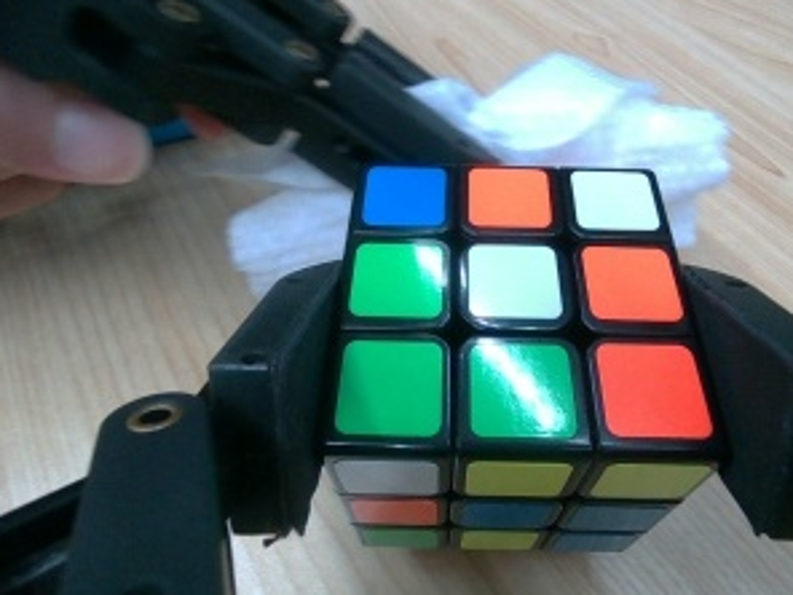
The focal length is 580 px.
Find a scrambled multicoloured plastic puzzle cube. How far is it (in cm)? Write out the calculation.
Position in the image: (523, 432)
Opposite edges: (335, 355), (696, 361)
Span in the image = √((696 - 335)² + (361 - 355)²) = 361 px
True span ≈ 4.7 cm
Depth = focal length × true span / span in the image = 580 × 4.7 / 361 = 7.6 cm
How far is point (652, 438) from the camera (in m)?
0.070
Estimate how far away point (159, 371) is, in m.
0.164
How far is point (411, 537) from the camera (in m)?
0.102
